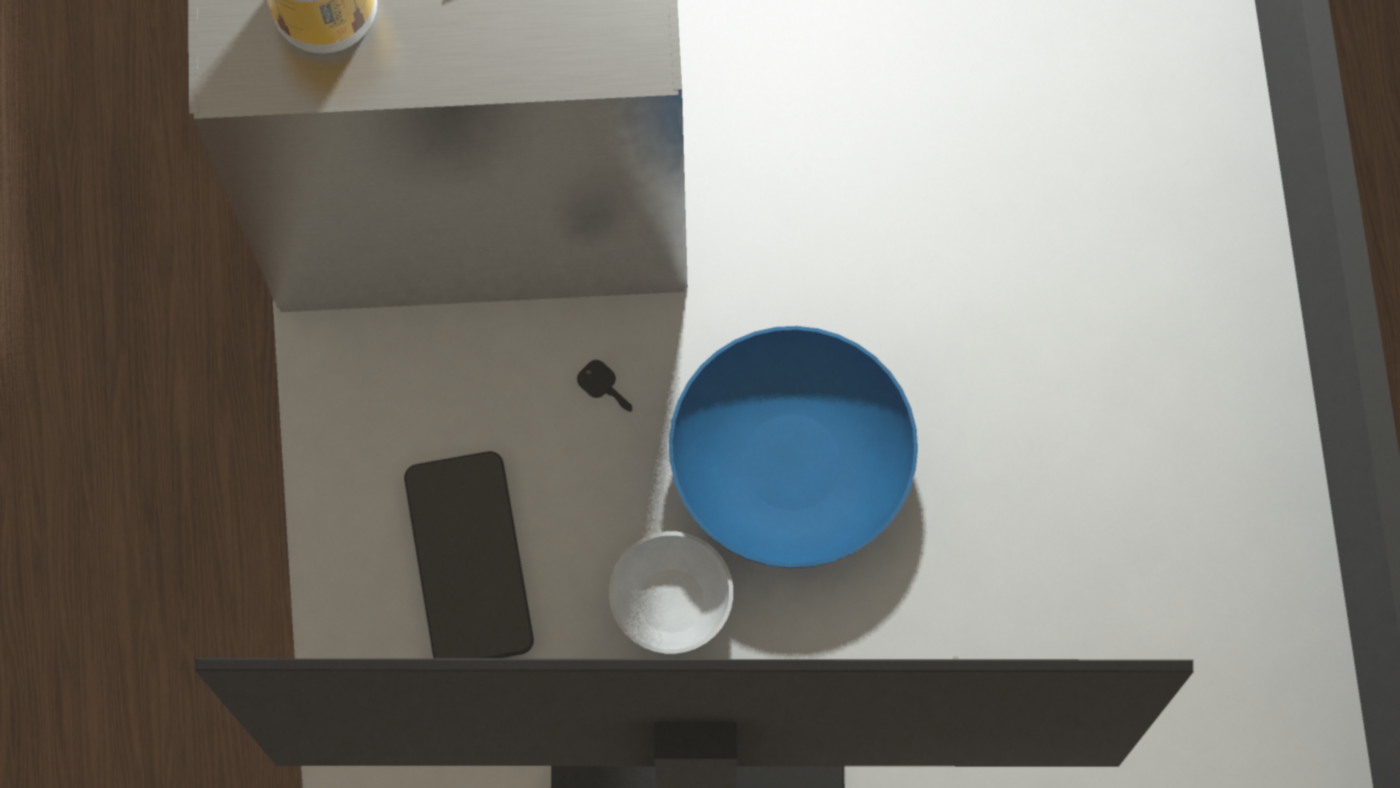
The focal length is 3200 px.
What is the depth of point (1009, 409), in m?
2.483
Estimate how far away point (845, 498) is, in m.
2.459
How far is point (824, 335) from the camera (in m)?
2.444
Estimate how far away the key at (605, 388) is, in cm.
248.9
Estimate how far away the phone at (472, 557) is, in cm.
244.0
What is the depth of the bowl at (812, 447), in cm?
242.6
